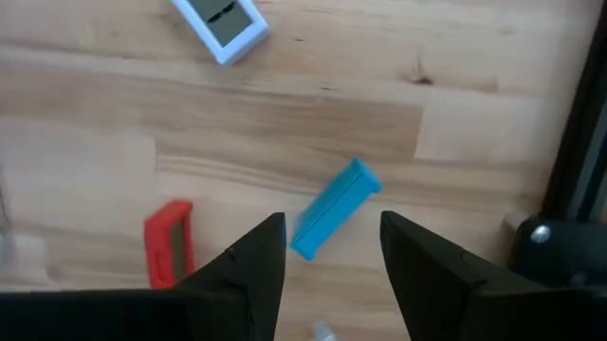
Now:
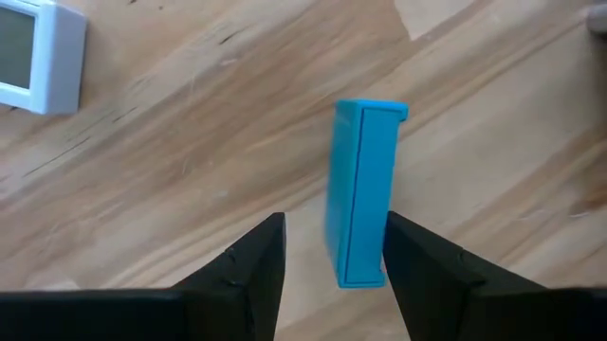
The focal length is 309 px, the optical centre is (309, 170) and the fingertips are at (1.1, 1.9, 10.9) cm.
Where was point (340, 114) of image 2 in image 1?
[351, 166]
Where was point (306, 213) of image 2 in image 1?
[300, 200]
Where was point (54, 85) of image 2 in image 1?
[235, 54]
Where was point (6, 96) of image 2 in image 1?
[209, 40]
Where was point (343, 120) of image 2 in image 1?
[350, 170]
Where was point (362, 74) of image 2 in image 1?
[376, 154]
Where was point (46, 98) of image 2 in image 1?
[227, 58]
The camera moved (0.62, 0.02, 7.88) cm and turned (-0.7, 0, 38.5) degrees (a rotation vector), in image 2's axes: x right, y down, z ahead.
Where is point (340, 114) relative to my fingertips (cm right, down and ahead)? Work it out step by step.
Same point in image 1: (351, 166)
Lens distortion: small
Without the rotation = (351, 166) rotated by (0.7, 0, -38.5) degrees = (338, 137)
Parallax in y = 137 - 114 = 23 px
Pixels from centre = 137 - 170 = -33 px
Depth = (focal length · move down - pixels from centre · move ahead) / parallax = (309 · 0.02 - (-33) · 7.88) / 23 = (6.18 - (-260.04)) / 23 = 266.22 / 23 = 11.6 cm
Right of the camera = (x - centre x) · depth / focal length = (340 - 309) · 11.6 / 309 = 1.2 cm
Down from the camera = (y - centre y) · depth / focal length = (114 - 170) · 11.6 / 309 = -2.1 cm
Offset = (right, down, depth) - fingertips = (1.2, -2.1, 11.6) - (1.1, 1.9, 10.9) = (0.1, -4.0, 0.7) cm
Is that point where the fingertips would close? no
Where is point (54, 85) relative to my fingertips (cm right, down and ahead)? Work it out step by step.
Same point in image 1: (235, 54)
Lens distortion: small
Without the rotation = (235, 54) rotated by (0.7, 0, -38.5) degrees = (177, 122)
Parallax in x = 177 - 54 = 123 px
Pixels from centre = 177 - 309 = -132 px
Depth = (focal length · move right - pixels from centre · move ahead) / parallax = (309 · 0.62 - (-132) · 7.88) / 123 = (191.58 - (-1040.16)) / 123 = 1231.74 / 123 = 10.0 cm
Right of the camera ≈ -8.4 cm
Down from the camera ≈ -2.8 cm
Offset = (right, down, depth) - fingertips = (-8.4, -2.8, 10.0) - (1.1, 1.9, 10.9) = (-9.5, -4.7, -0.9) cm
Is that point where the fingertips would close? no
